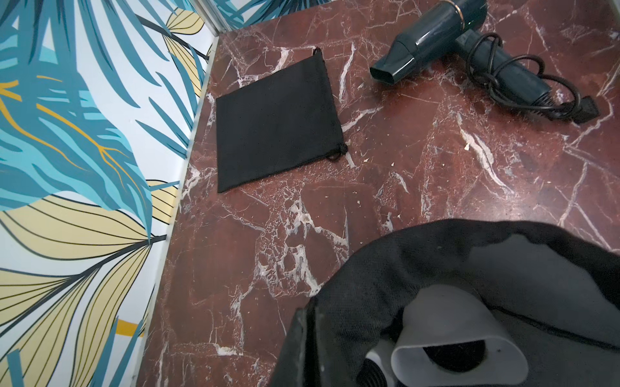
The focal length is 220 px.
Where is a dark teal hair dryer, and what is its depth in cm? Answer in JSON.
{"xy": [444, 33], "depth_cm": 31.0}
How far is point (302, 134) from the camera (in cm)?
38.8
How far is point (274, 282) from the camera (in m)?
0.33
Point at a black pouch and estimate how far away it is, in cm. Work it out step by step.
Pixel: (278, 124)
Opposite edges: (216, 135), (333, 101)
Size in pixels = sqrt((333 - 216)^2 + (135 - 101)^2) = 122 px
Actual size ≈ 24.4 cm
Distance from the camera = focal length * actual size / size in pixels = 220 * 24.4 / 122 = 44.0 cm
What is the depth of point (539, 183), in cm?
27.2
